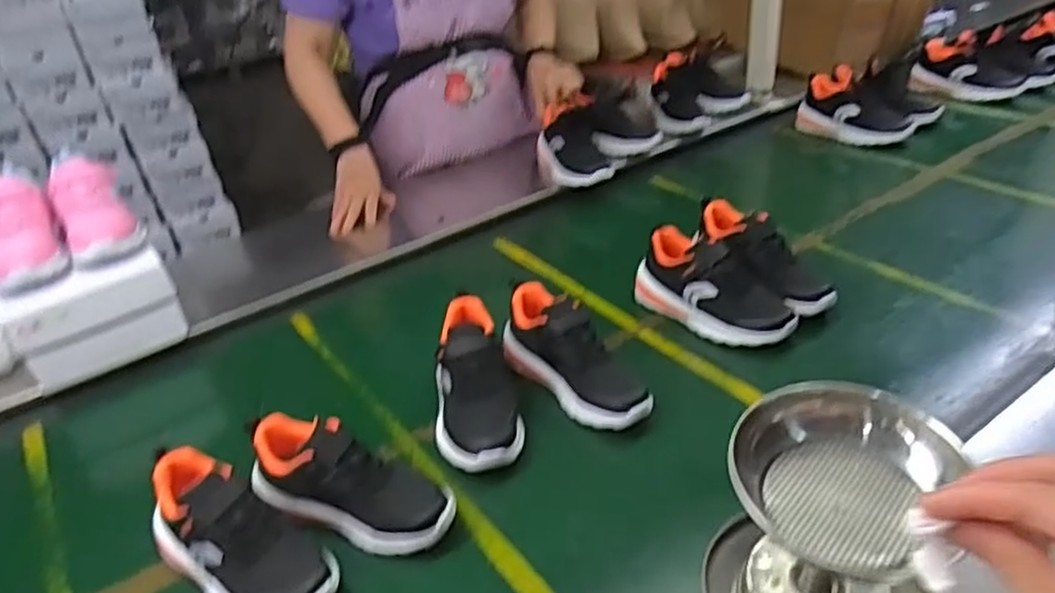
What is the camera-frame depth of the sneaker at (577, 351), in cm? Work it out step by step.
Edges: (514, 287), (646, 418)
True span across the line of sight ≈ 22.0 cm
Span in the image = √((646 − 514)² + (418 − 287)²) = 186 px
Focal length ≈ 730 px
Depth = focal length × true span ÷ span in the image = 730 × 22.0 ÷ 186 = 86.3 cm
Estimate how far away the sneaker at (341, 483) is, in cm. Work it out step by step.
Edges: (251, 434), (447, 532)
True span across the line of sight ≈ 21.5 cm
Span in the image = √((447 − 251)² + (532 − 434)²) = 219 px
Depth = focal length × true span ÷ span in the image = 730 × 21.5 ÷ 219 = 71.7 cm
